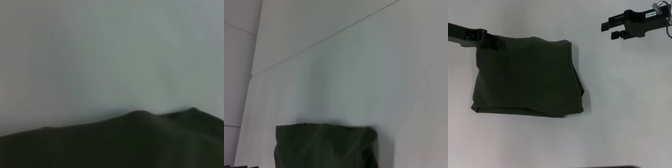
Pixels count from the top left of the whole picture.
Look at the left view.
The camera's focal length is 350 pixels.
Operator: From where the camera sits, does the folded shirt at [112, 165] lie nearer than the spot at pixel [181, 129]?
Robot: yes
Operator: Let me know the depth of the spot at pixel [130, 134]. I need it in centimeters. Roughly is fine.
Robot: 29
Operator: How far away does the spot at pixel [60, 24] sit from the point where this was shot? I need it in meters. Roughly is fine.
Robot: 0.34
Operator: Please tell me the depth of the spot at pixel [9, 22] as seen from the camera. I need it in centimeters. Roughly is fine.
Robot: 30
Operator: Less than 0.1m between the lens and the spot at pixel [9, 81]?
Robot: no
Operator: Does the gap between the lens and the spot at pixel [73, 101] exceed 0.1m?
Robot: yes
